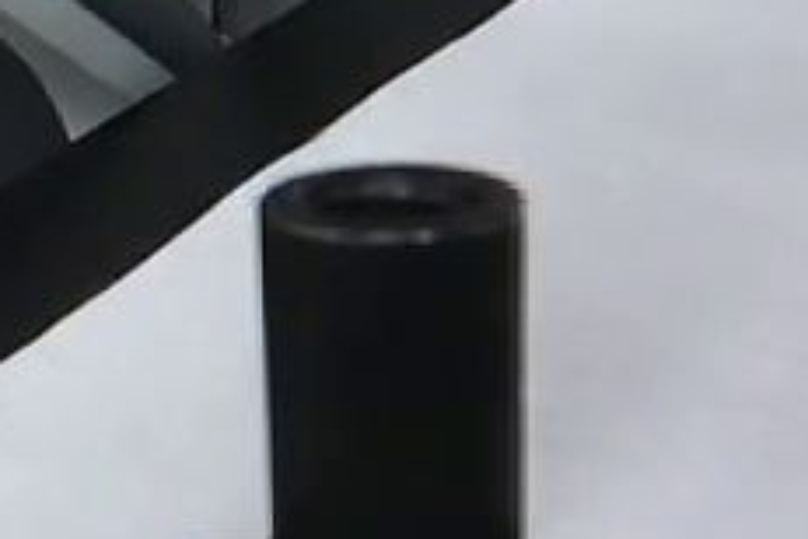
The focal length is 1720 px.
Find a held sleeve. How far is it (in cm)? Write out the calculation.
Pixel: (397, 400)
Opposite edges: (267, 439), (522, 439)
Size in the image = 522 − 267 = 255 px
True size ≈ 1.7 cm
Distance from the camera = focal length × true size ÷ size in the image = 1720 × 1.7 ÷ 255 = 11.5 cm
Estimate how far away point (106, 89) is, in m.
0.572
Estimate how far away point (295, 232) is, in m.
0.111
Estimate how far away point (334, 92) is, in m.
0.583
